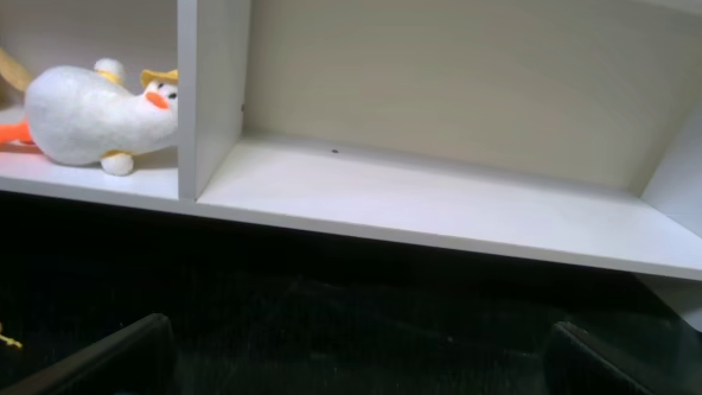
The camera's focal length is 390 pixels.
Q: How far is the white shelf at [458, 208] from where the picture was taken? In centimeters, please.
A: About 36.8 cm from the camera.
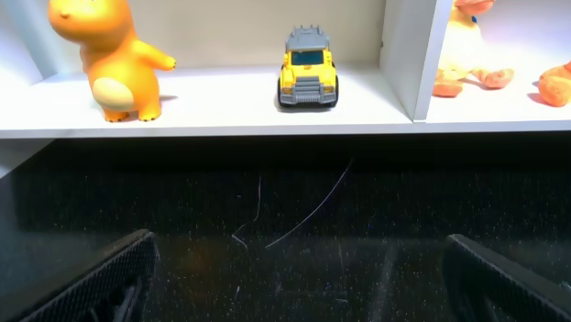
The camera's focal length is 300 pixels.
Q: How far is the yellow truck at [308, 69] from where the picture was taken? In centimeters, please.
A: About 30.9 cm from the camera.
